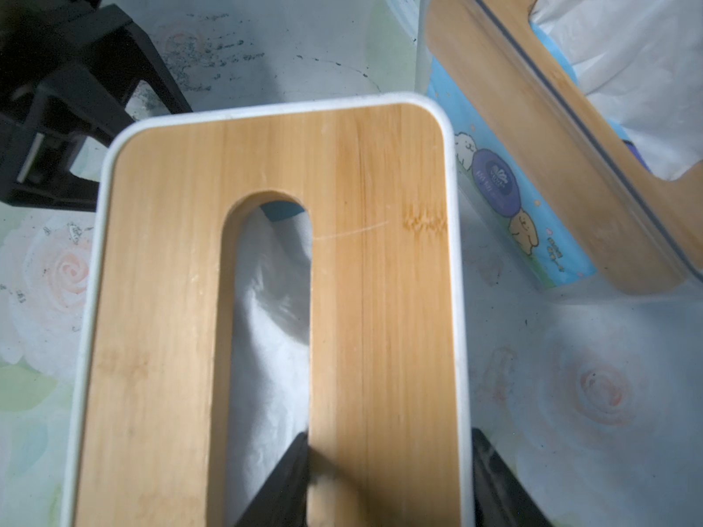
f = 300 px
**Question:** What's the distance to the surface at x=68, y=232 from the camera position? I need it in cm. Just the number.
**Answer:** 24.3

**Question:** How long would a straight line from the slotted bamboo lid at x=160, y=296 to the surface at x=580, y=448 be? I need it in cm. Just the number.
**Answer:** 24.1

**Question:** Can you estimate how far the surface at x=237, y=77 is from the surface at x=527, y=241? I need it in cm. Just the number.
**Answer:** 24.3

**Question:** Checking: how far is the slotted bamboo lid at x=160, y=296 from my camera right now? I need it in cm. Just the number.
**Answer:** 9.9

**Question:** Is the surface at x=187, y=486 set back farther from the camera than the surface at x=527, y=241? (yes/no)
**Answer:** no

**Question:** How far away does the surface at x=237, y=77 sit from the point where this was shot? I need it in cm. Just the number.
**Answer:** 24.8

**Question:** What's the straight distance from the surface at x=463, y=147 over to the surface at x=68, y=232? I need it in cm. Just the number.
**Answer:** 28.7

**Question:** The surface at x=463, y=147 closer than the surface at x=275, y=150? (yes/no)
**Answer:** no

